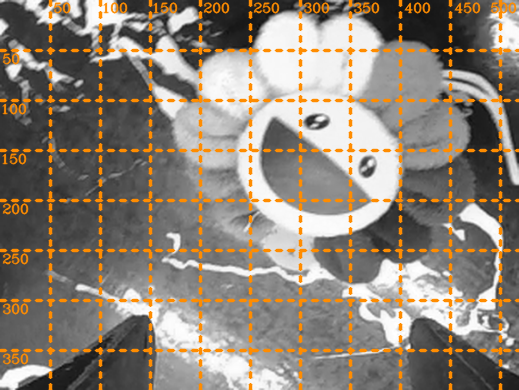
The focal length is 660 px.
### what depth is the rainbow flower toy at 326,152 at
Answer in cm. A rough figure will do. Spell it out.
fifteen centimetres

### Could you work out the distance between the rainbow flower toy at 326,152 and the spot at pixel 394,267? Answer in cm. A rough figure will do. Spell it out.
five centimetres

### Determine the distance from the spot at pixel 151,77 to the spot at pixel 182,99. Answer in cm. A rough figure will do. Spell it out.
one centimetre

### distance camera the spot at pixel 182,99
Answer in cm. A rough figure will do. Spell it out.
eighteen centimetres

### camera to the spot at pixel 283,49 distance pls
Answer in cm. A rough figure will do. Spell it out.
fifteen centimetres

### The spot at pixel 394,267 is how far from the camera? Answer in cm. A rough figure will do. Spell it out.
eighteen centimetres

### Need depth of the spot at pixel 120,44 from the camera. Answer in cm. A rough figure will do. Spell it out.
seventeen centimetres

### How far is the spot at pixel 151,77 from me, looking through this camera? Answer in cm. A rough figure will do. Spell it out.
seventeen centimetres

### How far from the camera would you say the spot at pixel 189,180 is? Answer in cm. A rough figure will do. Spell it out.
eighteen centimetres

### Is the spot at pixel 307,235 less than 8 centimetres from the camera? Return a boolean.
false

